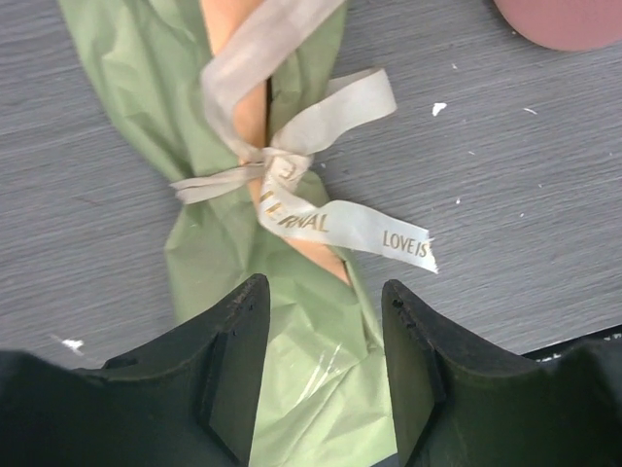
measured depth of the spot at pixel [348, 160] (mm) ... 268
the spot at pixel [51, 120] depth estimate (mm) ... 247
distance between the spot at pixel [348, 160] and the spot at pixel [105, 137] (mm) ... 146
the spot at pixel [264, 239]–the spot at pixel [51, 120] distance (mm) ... 143
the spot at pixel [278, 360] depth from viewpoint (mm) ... 245
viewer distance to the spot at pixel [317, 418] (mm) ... 254
